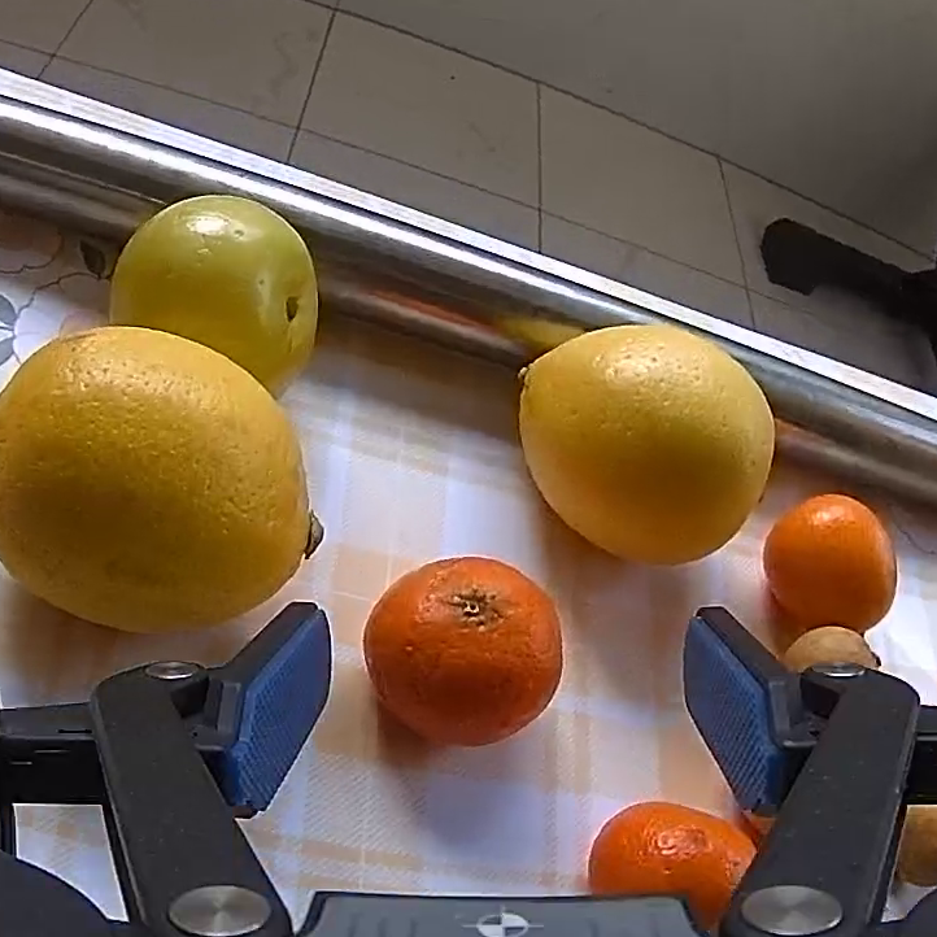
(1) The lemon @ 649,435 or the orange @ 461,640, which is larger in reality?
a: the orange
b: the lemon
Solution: b: the lemon
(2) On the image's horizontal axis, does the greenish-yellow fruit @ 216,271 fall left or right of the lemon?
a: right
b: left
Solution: b: left
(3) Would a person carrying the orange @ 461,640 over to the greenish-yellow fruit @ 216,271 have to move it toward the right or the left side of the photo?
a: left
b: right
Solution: a: left
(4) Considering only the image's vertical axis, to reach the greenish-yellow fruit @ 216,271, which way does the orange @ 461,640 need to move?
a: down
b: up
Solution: b: up
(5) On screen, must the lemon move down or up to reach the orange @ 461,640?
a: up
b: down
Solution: b: down
